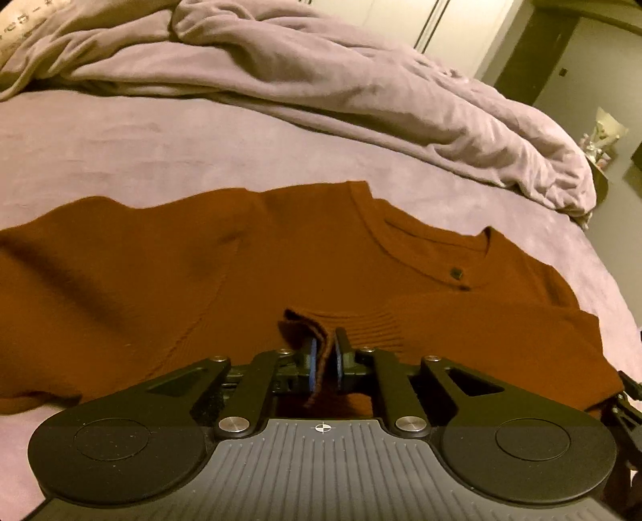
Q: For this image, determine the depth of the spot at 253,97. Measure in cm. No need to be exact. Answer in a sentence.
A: Along the camera's viewing axis, the spot at 253,97 is 37 cm out.
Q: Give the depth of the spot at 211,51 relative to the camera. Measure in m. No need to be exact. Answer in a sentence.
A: Looking through the camera, the spot at 211,51 is about 0.35 m away.
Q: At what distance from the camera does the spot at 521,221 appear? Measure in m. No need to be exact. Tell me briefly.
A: The spot at 521,221 sits 0.42 m from the camera.
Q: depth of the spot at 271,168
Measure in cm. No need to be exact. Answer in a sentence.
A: Relative to the camera, the spot at 271,168 sits at a depth of 28 cm.
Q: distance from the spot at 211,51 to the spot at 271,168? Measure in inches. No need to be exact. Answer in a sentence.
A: The segment joining the spot at 211,51 and the spot at 271,168 has a length of 11 in.
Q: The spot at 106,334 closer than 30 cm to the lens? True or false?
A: true
